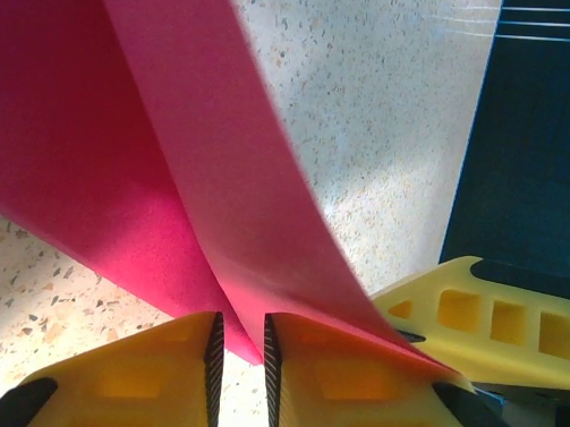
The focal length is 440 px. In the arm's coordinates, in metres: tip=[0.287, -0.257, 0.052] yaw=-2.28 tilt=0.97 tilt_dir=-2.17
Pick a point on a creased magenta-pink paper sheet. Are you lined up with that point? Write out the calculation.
Creased magenta-pink paper sheet: at (7, 87)
Going straight down, the gripper lands at: (118, 271)
Offset right in the picture: about -0.022 m
Offset up in the picture: about 0.051 m
Picture right, in the arm's axes = (cos(yaw), sin(yaw)) = (cos(-2.28), sin(-2.28)) = (-0.651, -0.759)
Picture up, in the arm's axes = (-sin(yaw), cos(yaw)) = (0.759, -0.651)
Move = offset right * picture right + offset up * picture up = -0.022 * (-0.651, -0.759) + 0.051 * (0.759, -0.651) = (0.053, -0.017) m
Target = tip + move = (0.287, -0.257) + (0.053, -0.017) = (0.340, -0.274) m
Distance to move = sqrt(0.053^2 + (-0.017)^2) = 0.056 m
Lined up (within 0.02 m)? 0.056 >= 0.02, so no
